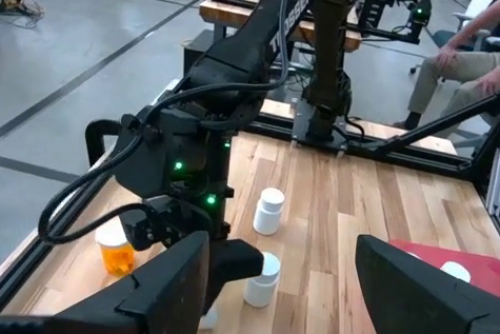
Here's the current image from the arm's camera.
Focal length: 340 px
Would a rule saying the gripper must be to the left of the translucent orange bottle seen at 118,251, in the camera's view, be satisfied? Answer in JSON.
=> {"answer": "no"}
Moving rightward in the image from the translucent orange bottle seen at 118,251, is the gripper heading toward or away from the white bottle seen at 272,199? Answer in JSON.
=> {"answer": "toward"}
